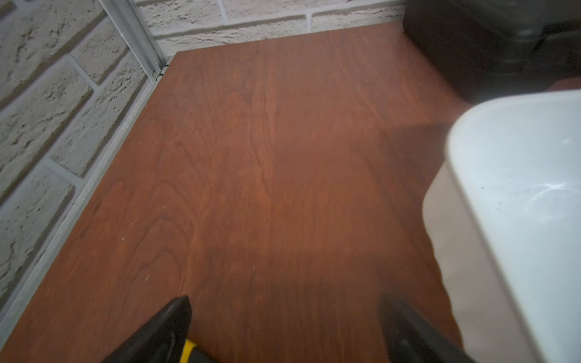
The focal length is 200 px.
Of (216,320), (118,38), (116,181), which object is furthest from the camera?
(118,38)

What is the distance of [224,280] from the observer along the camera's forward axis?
0.20 metres

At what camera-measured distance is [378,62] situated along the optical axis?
0.34m

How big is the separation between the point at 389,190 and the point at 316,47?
29.8cm

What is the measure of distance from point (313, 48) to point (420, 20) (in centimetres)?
17.5

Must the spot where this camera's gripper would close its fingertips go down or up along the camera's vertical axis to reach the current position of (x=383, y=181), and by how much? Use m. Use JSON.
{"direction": "up", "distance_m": 0.054}

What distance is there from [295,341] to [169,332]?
0.404 feet

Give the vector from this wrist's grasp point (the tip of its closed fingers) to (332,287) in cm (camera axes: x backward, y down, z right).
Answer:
(-8.8, 3.6, 4.1)

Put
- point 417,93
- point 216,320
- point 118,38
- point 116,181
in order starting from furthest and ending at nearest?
point 118,38, point 417,93, point 116,181, point 216,320

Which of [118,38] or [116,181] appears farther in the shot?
[118,38]

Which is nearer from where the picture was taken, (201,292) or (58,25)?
(201,292)

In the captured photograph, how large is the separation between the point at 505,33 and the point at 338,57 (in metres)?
0.21

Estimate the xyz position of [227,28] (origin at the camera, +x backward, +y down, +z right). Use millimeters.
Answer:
(-414, -299, -122)

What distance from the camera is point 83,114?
30.1cm

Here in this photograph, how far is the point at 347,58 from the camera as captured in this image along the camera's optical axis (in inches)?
13.93

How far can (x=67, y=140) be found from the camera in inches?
10.99

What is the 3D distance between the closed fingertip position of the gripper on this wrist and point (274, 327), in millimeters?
99

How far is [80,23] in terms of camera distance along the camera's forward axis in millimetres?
305

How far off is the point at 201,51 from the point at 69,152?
0.981 ft

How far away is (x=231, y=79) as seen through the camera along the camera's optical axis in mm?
357

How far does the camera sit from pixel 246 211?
0.759ft

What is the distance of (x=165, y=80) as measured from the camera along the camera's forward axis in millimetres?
390

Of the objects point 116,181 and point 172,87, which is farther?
point 172,87

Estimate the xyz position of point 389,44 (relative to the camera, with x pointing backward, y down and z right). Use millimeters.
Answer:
(-362, -235, 184)

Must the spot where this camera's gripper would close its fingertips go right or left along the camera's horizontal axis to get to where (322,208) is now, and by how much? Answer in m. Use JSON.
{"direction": "right", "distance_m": 0.039}

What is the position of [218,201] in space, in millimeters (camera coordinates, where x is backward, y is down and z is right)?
(-241, 18, -81)

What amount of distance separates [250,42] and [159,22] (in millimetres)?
186
